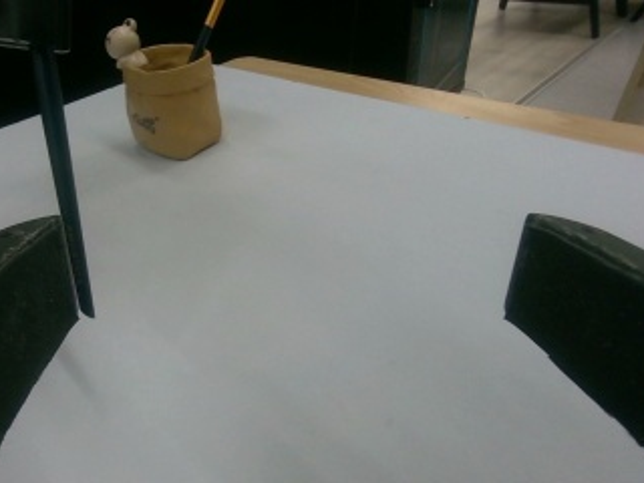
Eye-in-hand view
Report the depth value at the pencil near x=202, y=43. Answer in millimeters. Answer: 357
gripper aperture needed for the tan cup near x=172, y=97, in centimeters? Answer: 7.4
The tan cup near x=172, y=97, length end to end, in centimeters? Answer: 10.4
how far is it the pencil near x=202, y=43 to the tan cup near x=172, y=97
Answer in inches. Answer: 2.2
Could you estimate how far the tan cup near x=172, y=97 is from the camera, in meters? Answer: 0.343
